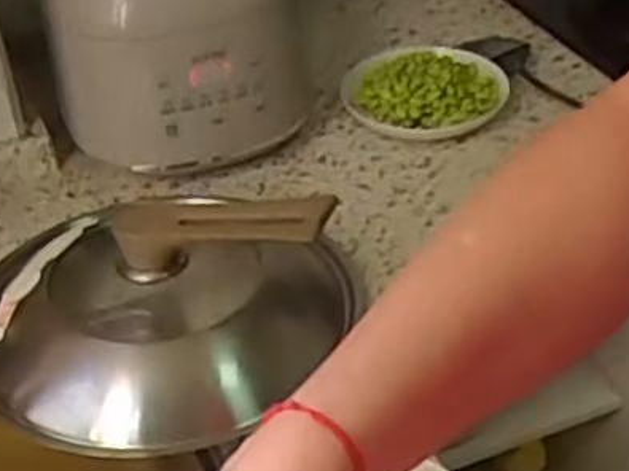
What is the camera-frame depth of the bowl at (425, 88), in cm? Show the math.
Edge pixels: (340, 93), (511, 93)
True size parallel to the image plane ≈ 17.7 cm
Size in pixels = 511 − 340 = 171 px
Focal length ≈ 1000 px
Depth = focal length × true size / size in pixels = 1000 × 17.7 / 171 = 103.5 cm
